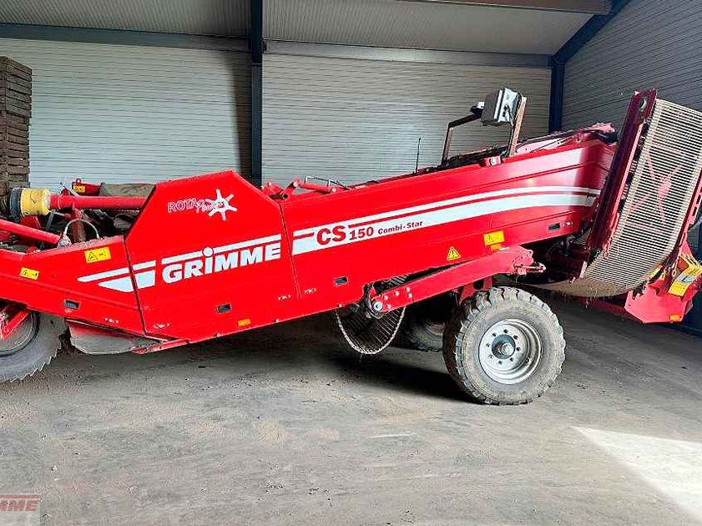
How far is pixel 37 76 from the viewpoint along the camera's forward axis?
9.70m

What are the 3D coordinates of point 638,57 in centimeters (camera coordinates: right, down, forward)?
(469, -336, 853)

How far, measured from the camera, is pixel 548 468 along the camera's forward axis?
326cm

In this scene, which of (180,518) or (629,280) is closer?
(180,518)

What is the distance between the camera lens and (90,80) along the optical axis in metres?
9.86

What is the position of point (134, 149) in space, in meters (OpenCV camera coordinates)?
(-4.18, -2.19, 10.12)

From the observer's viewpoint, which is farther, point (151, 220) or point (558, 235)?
point (558, 235)

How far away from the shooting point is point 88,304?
12.0 feet

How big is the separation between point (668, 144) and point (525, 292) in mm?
1588

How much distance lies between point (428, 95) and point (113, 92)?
20.3 feet

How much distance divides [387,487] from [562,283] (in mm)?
2502

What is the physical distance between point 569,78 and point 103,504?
10.9 meters

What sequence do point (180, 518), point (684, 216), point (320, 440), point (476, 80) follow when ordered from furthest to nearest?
point (476, 80) → point (684, 216) → point (320, 440) → point (180, 518)

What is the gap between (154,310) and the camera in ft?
12.3

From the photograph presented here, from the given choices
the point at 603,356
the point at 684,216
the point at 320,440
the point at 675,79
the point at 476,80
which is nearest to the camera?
the point at 320,440

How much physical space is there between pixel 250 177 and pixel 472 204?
287 inches

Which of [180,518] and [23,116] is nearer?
[180,518]

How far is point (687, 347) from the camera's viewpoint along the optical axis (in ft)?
20.8

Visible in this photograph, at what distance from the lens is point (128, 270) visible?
12.0 ft

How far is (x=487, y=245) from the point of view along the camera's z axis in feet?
13.7

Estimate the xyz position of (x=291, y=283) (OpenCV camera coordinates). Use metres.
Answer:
(-0.44, 0.15, 3.92)

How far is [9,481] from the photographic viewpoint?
3037 mm

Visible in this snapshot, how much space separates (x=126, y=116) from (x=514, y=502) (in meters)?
9.76
